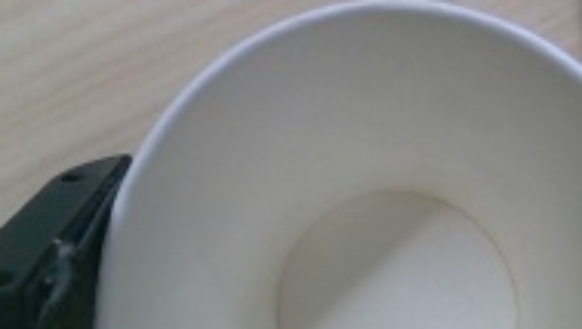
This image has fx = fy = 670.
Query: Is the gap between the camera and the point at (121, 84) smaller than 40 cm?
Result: Yes.
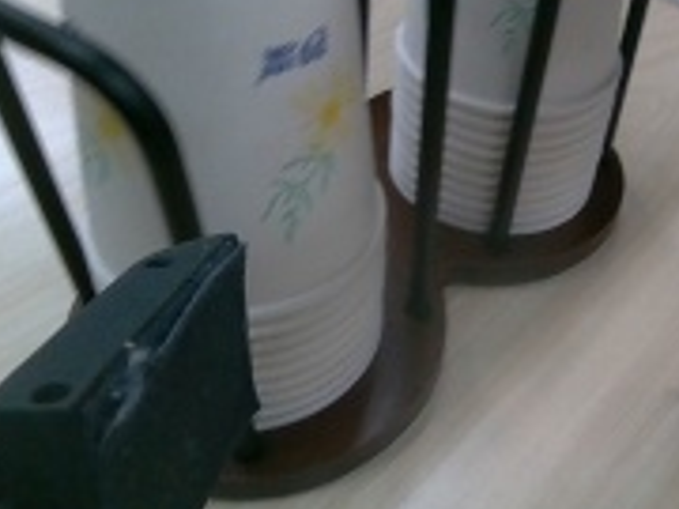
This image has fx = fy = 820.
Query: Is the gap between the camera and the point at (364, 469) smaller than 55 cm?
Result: Yes.
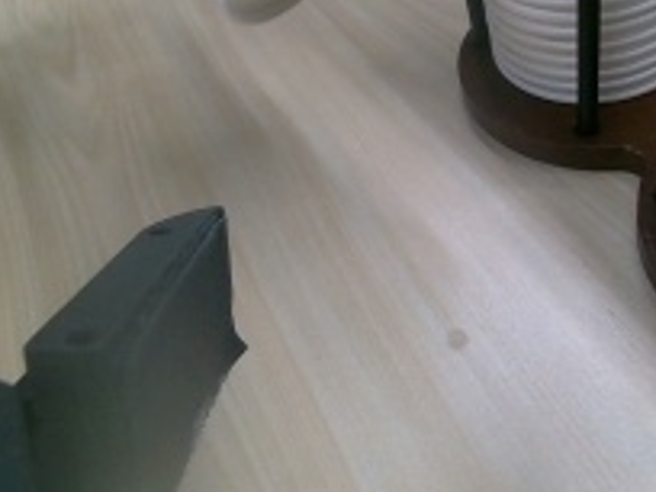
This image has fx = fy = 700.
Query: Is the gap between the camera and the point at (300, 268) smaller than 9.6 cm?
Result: No.
